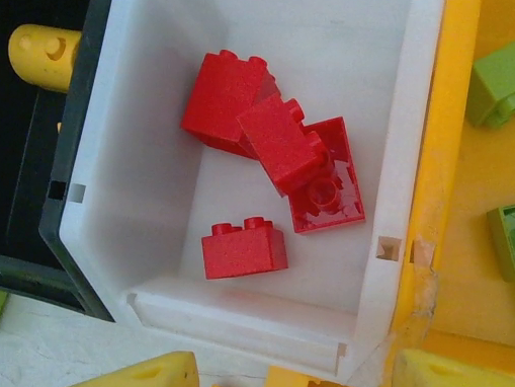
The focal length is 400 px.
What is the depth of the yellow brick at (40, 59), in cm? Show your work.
Actual span ≈ 3.4 cm
Edges: (35, 85), (47, 27)
Span in the image = √((47 - 35)² + (85 - 27)²) = 59 px
Distance = focal length × actual span / span in the image = 400 × 3.4 / 59 = 23.1 cm
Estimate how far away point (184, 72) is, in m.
0.187
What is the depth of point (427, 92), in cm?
12.1
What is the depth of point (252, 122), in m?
0.154
